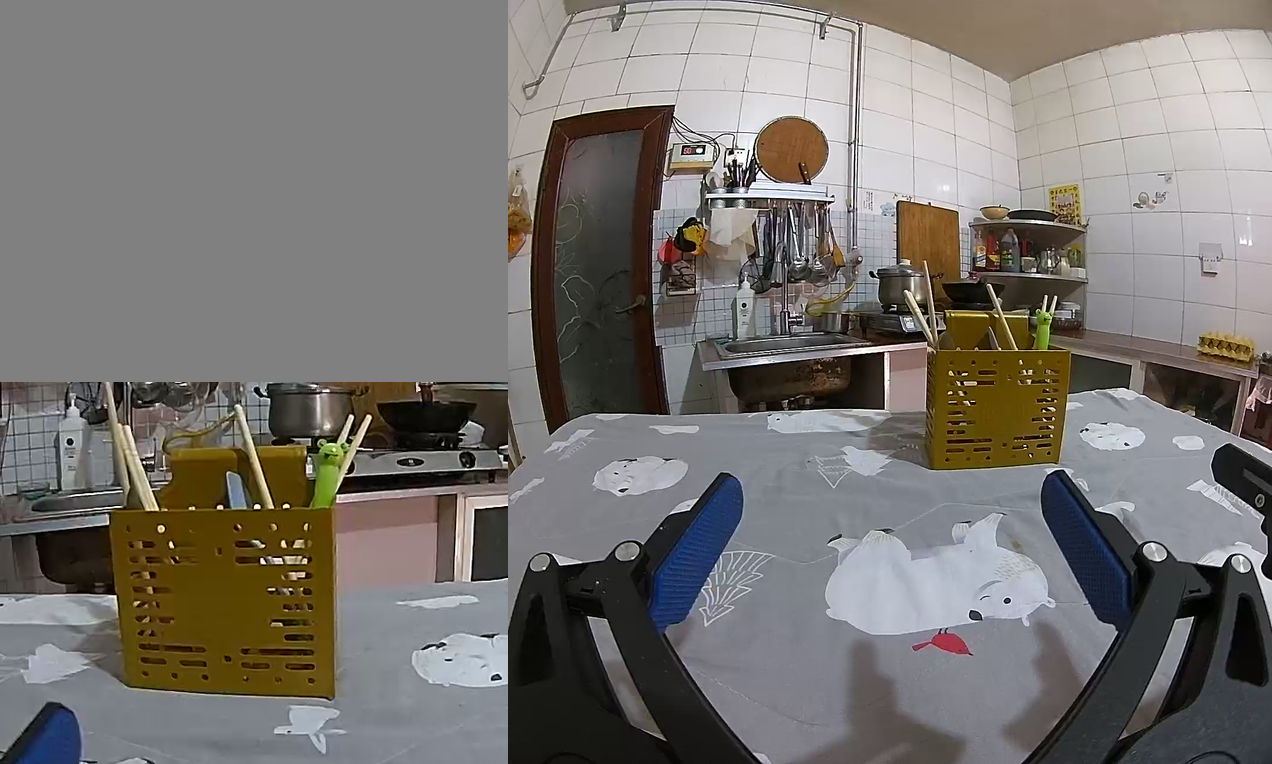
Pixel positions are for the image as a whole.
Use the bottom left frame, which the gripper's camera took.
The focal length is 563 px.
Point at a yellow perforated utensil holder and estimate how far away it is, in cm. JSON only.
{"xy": [227, 602], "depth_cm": 36.7}
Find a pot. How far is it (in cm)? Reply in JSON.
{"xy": [310, 405], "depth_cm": 147.7}
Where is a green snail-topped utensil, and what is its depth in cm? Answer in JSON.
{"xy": [327, 473], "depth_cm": 40.8}
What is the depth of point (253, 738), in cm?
31.8
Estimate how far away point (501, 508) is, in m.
1.604
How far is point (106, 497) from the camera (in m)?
1.411
